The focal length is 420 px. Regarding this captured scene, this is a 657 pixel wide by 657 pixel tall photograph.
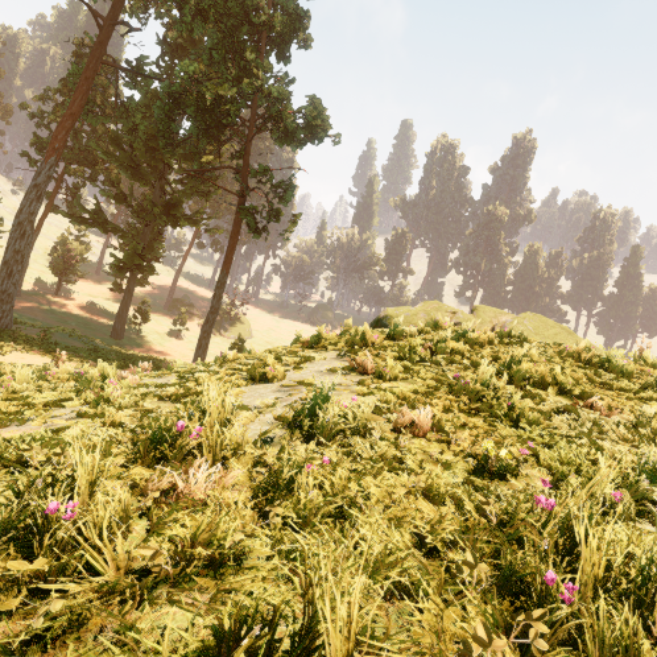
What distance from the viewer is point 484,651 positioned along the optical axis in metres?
1.27

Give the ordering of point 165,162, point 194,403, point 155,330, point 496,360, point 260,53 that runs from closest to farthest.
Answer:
point 194,403, point 496,360, point 260,53, point 165,162, point 155,330

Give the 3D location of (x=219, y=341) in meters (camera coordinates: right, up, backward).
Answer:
(-13.87, -1.44, -56.69)

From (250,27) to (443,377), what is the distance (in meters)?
30.1

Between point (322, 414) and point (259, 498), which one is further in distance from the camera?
point (322, 414)

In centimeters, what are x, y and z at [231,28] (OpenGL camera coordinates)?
(-601, 1884, -2556)

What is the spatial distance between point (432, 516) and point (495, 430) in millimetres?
1938

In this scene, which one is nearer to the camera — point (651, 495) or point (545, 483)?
point (545, 483)

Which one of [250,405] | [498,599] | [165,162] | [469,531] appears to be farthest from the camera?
[165,162]

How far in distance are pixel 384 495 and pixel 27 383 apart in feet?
23.7

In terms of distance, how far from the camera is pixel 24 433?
3.29m

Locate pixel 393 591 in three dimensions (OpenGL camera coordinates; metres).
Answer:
(0.24, -0.93, -1.56)

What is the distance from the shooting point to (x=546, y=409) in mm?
4897

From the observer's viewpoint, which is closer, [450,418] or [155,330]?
[450,418]

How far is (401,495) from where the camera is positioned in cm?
237

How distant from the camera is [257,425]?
3942mm

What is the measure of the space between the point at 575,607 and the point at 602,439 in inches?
139

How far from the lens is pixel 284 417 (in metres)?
3.91

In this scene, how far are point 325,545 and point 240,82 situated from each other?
29.8 meters

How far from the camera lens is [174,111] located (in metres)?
24.8

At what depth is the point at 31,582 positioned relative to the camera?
1.46 meters

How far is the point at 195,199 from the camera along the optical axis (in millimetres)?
60499

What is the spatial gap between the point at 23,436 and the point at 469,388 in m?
4.40
